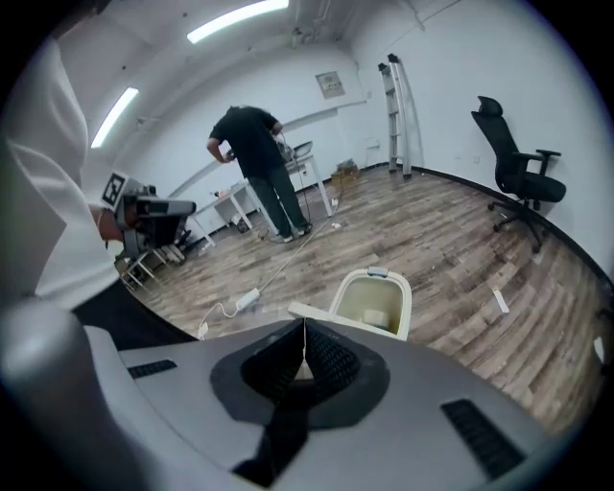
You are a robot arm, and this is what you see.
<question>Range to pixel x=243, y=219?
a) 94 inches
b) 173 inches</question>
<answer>a)</answer>
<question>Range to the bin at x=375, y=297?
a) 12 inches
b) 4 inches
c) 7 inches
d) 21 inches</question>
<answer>d)</answer>
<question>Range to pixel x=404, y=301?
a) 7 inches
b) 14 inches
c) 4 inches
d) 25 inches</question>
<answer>b)</answer>
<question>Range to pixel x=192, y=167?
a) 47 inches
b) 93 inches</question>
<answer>b)</answer>
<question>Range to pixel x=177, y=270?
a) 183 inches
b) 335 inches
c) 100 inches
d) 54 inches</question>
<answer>c)</answer>
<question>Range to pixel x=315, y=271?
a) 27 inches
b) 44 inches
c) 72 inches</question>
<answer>b)</answer>
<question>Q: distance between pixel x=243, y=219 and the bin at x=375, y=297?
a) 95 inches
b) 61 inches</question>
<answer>a)</answer>
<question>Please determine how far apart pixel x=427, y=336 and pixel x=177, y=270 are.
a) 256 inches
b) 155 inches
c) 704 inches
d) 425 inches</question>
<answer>b)</answer>
